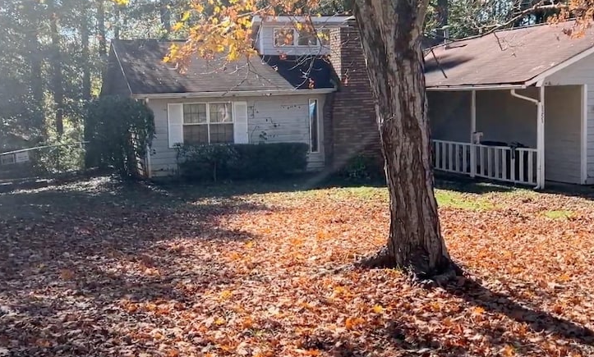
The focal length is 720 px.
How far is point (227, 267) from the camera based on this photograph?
9193 mm

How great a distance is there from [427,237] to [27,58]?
1665 centimetres

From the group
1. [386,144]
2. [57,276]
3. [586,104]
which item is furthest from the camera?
[586,104]

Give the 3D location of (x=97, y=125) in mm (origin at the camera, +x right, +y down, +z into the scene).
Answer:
(-5683, -1531, 20733)

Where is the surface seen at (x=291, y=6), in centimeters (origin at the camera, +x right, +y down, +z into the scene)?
(-9, -258, 1067)

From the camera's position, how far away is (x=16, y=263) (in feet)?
32.2

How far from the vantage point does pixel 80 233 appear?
40.6 ft

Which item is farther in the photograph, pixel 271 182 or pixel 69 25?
pixel 69 25

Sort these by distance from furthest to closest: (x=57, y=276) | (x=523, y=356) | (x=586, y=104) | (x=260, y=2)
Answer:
(x=586, y=104) > (x=260, y=2) > (x=57, y=276) > (x=523, y=356)

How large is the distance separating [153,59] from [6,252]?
13.6m

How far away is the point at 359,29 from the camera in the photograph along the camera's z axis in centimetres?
750

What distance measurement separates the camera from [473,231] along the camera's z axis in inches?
462

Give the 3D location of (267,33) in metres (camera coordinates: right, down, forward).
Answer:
(-0.99, -4.86, 23.89)

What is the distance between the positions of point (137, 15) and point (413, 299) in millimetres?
30849

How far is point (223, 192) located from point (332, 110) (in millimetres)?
5374

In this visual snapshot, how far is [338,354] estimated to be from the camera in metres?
5.85

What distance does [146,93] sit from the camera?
20.6m

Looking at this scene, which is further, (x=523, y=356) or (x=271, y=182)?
(x=271, y=182)

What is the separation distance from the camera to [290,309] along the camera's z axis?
7.06m

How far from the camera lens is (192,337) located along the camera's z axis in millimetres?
6308

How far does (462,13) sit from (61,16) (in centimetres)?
1171

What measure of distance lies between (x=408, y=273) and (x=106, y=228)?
6.84m

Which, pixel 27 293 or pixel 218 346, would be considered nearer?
pixel 218 346
